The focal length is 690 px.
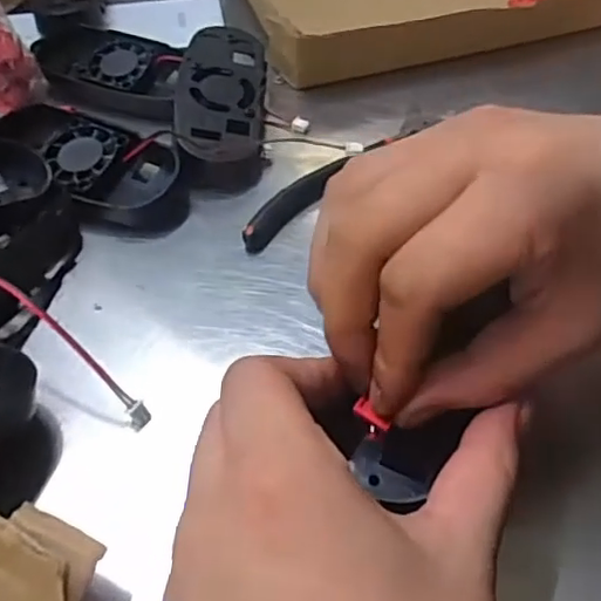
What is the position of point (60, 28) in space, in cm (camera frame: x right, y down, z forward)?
(-15.5, -17.6, 43.9)

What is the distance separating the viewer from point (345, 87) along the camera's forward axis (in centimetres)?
42.6

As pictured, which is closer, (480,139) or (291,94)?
(480,139)

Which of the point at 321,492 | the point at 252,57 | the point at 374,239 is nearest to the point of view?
the point at 321,492

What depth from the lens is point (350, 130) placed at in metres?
0.394

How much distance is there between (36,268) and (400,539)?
0.236m

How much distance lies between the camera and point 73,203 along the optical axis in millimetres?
337

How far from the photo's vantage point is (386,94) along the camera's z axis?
41.5 cm

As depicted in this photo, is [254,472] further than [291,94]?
No

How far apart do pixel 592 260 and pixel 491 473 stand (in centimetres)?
6.5

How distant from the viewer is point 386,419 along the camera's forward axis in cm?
21.5

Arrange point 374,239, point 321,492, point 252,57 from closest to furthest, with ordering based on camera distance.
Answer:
point 321,492 → point 374,239 → point 252,57

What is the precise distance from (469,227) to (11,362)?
187mm

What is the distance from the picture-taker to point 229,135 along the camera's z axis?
363 millimetres

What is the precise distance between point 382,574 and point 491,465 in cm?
5.5

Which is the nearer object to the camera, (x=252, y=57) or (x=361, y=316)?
(x=361, y=316)

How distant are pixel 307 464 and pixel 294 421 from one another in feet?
0.046

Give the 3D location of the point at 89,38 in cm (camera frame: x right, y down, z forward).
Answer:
(-13.5, -16.9, 43.5)

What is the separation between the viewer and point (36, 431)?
262 millimetres

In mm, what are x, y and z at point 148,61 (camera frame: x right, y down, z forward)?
(-93, -148, 418)

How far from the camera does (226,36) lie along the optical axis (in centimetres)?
40.8

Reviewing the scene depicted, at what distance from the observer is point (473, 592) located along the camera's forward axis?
6.55 inches

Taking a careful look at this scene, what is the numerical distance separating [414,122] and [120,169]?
0.533ft
